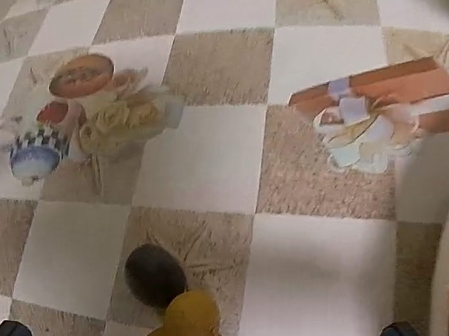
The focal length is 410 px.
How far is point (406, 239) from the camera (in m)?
0.17
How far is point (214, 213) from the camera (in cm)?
19.9
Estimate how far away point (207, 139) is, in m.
0.22
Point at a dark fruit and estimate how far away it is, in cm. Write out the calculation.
Pixel: (155, 274)
Edges: (132, 293), (174, 257)
Size in the image = sqrt((174 - 132)^2 + (293 - 257)^2) = 55 px
Actual size: about 2.5 cm
Depth = focal length * actual size / size in the image = 410 * 2.5 / 55 = 18.6 cm
